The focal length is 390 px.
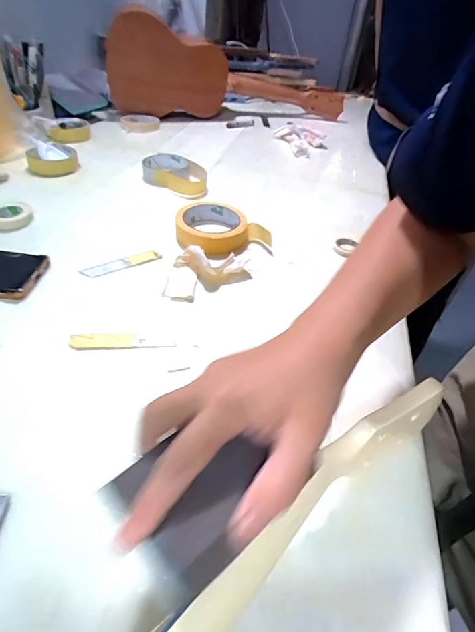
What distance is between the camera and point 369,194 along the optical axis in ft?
2.344

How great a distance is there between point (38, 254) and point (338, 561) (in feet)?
1.481

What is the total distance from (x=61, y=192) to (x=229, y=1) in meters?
0.883

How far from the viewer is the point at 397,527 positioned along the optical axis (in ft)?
0.935

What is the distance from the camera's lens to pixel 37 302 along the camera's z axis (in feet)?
1.385

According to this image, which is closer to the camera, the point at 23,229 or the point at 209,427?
the point at 209,427

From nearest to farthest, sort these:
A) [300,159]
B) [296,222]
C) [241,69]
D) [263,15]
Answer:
[296,222] < [300,159] < [241,69] < [263,15]

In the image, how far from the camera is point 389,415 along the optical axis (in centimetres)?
27.7

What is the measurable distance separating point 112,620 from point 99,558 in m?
0.038

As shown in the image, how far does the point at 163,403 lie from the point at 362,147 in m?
0.877

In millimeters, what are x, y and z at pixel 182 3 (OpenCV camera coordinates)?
(-143, -824, 1032)

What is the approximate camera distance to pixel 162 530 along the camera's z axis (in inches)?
7.24

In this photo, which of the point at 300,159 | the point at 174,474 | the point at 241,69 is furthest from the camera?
the point at 241,69

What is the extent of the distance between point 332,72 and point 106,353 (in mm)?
1378

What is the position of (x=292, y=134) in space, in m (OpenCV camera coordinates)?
(0.121, -0.404, 0.873)

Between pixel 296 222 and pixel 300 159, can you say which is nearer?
pixel 296 222

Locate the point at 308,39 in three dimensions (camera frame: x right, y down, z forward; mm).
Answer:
(229, -890, 1261)

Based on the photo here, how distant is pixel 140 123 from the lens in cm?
87.8

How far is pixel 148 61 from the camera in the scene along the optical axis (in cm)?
80.2

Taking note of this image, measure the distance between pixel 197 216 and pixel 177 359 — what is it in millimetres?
268

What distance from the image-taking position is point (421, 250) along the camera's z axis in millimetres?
286

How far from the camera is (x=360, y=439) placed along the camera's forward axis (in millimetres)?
266

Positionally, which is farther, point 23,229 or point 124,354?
point 23,229
